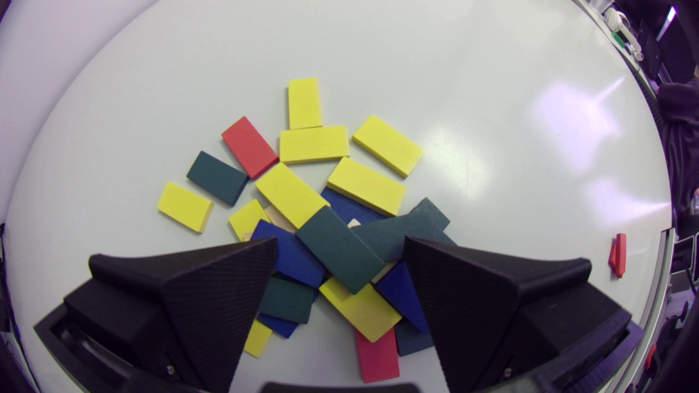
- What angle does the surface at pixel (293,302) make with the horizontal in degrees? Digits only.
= 2
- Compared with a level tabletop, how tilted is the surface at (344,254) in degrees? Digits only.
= 1
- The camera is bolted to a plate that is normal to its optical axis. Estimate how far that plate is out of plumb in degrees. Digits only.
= 76
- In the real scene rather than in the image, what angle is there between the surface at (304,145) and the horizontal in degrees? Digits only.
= 0
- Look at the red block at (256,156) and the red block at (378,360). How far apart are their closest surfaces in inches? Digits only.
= 4.1
